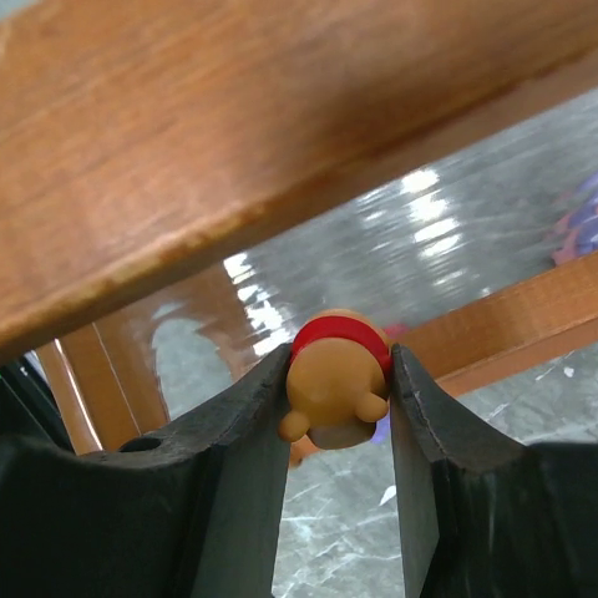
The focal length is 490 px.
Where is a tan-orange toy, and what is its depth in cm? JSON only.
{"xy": [327, 401], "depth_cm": 11.9}
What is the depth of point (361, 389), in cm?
12.0
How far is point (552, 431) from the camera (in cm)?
31.3
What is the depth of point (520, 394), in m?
0.315
